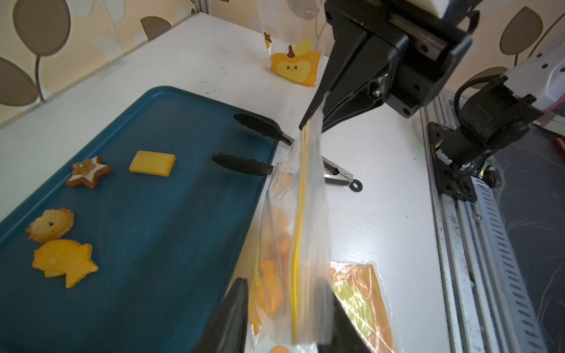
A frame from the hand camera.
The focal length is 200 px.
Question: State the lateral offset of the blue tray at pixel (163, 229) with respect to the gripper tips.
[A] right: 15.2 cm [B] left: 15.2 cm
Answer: B

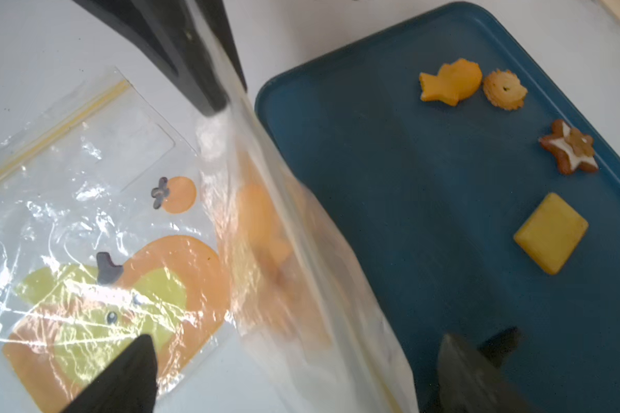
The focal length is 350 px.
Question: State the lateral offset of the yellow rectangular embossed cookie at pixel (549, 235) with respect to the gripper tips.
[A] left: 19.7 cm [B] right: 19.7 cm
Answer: B

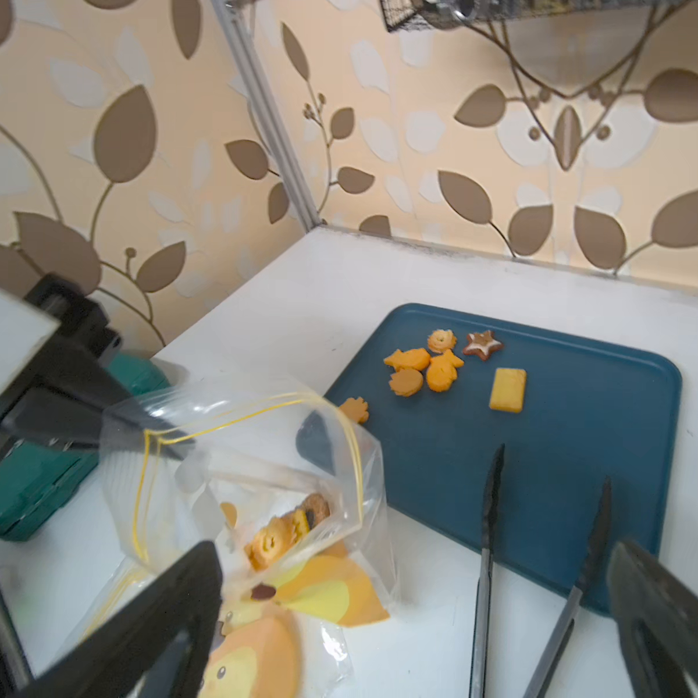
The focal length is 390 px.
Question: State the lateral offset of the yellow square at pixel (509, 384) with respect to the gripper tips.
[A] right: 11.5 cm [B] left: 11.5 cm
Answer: A

